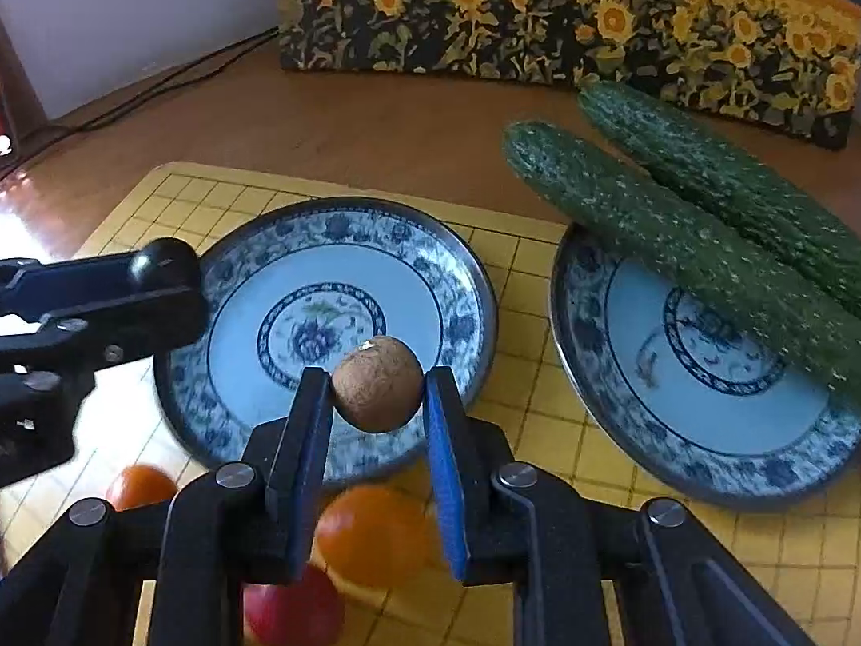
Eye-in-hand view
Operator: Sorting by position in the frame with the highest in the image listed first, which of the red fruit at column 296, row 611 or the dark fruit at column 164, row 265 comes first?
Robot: The dark fruit
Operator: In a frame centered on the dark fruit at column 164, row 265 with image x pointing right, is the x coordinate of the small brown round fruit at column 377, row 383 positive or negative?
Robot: Positive
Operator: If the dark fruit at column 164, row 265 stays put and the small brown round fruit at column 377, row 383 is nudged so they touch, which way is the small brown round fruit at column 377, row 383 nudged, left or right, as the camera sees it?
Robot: Left
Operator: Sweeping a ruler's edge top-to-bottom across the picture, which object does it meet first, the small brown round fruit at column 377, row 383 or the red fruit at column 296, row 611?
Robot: The small brown round fruit
